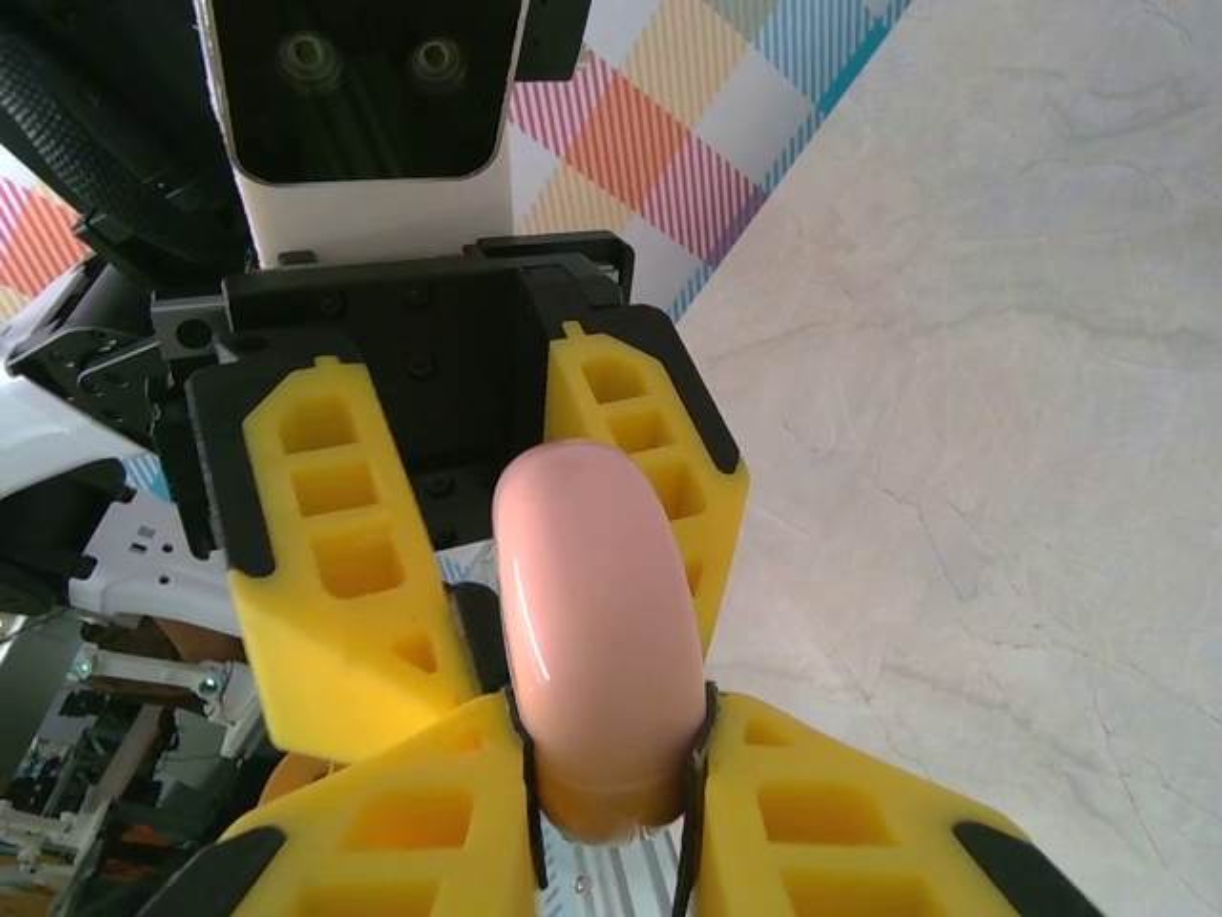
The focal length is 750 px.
- What's the z-distance of the case from the camera? Tell me briefly.
- Approximately 3 inches.
- Determine whether the case is wider than 2 inches. (Y/N)
- N
